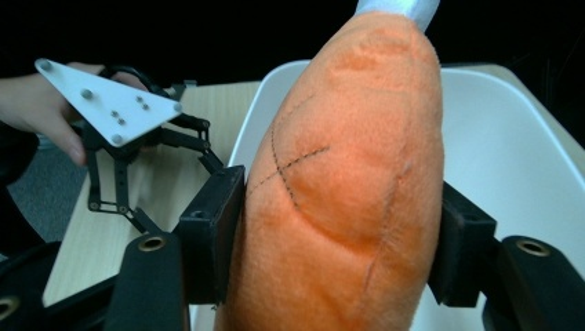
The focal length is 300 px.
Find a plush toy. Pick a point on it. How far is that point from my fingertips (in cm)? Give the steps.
Where the fingertips would meet: pixel (315, 182), depth ≈ 11.2 cm
Plush toy: pixel (345, 181), depth ≈ 6.3 cm
Forward = object depth - fingertip depth = 6.3 - 11.2 = -4.9 cm
Right of the fingertips ≈ 0.2 cm
Down from the fingertips ≈ -0.3 cm
Straight-line distance = √(forward² + right² + down²) = √((-4.9)² + 0.2² + (-0.3)²) = 4.9 cm
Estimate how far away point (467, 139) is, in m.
0.255
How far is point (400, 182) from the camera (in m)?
0.063
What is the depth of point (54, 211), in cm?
106.0
